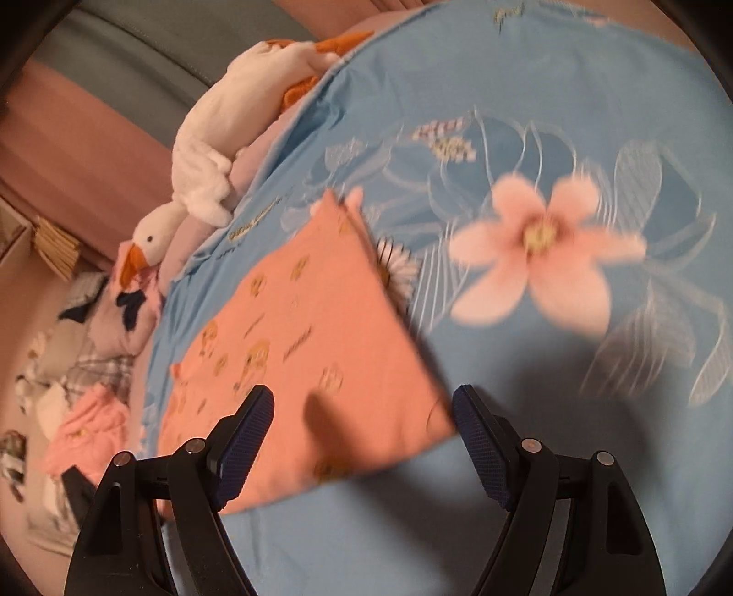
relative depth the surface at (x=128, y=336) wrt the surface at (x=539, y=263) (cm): 60
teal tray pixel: No teal tray visible.
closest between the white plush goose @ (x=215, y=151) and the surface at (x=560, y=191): surface at (x=560, y=191)
